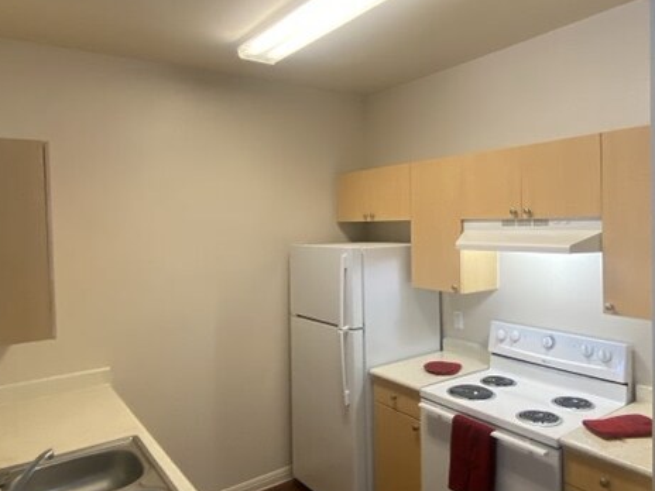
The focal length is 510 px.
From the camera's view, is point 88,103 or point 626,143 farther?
point 88,103

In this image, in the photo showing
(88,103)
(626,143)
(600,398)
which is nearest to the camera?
(626,143)

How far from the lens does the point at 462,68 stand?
313 centimetres

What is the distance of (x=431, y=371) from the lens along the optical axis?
2.88 meters

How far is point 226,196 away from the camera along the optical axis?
3334 millimetres

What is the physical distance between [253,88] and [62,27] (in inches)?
46.6

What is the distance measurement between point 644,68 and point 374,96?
2000mm

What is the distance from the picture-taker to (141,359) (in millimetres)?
3080

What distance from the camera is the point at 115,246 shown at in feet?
9.79

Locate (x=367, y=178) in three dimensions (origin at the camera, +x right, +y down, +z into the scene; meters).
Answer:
(0.28, -0.46, 3.44)

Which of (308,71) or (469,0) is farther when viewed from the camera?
(308,71)

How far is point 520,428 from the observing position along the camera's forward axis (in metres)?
2.13

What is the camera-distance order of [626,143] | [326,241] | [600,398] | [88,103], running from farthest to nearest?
[326,241]
[88,103]
[600,398]
[626,143]

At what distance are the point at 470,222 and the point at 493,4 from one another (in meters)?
1.06

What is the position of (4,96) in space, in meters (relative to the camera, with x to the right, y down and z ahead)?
(-1.63, -0.76, 2.68)

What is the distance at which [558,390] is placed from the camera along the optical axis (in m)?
2.55

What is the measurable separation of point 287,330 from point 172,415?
2.91 ft

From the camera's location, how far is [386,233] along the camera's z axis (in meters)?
3.81

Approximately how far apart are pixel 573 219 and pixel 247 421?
2.42 metres

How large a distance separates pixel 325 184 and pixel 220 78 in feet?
3.35

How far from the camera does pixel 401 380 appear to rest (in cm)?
279

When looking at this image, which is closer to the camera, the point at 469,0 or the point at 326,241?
the point at 469,0

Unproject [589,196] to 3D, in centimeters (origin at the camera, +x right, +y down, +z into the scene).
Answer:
(111, -21, 209)
